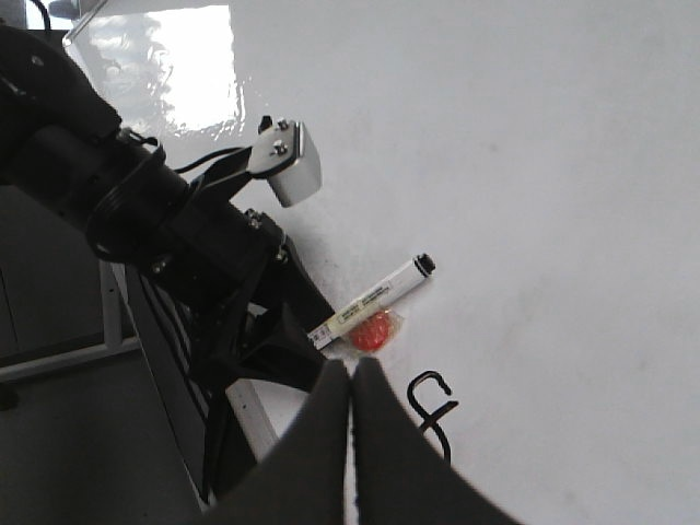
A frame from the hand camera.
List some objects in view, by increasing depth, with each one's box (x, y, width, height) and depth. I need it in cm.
- white marker: [308, 254, 127, 96], 33.5 cm
- red round candy: [349, 312, 43, 40], 34.8 cm

